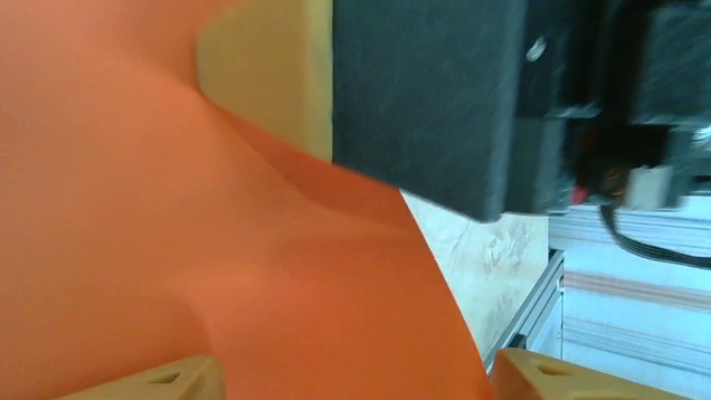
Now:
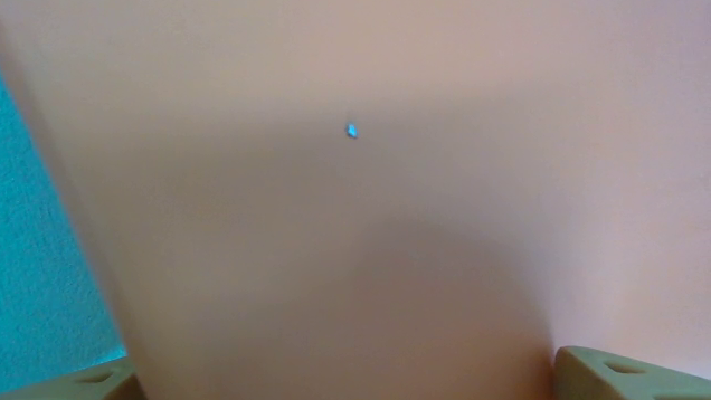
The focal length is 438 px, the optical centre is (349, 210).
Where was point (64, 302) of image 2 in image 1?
out of view
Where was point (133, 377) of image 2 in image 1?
on the gripper
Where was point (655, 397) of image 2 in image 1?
on the gripper
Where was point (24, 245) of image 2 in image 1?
out of view
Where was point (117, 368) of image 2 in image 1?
on the gripper
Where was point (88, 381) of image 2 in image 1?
on the gripper
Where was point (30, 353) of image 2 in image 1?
out of view
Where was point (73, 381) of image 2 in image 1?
on the gripper
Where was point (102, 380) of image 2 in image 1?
on the gripper
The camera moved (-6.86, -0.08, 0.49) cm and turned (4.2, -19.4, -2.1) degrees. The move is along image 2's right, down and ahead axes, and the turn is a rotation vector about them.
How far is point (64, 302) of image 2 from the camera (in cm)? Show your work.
Match in image 1: out of view, so can't triangulate
Estimated depth ~ 9.9 cm
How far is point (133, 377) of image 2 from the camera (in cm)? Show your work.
Match in image 1: it moves with the camera, so can't triangulate
Estimated depth ~ 8.2 cm
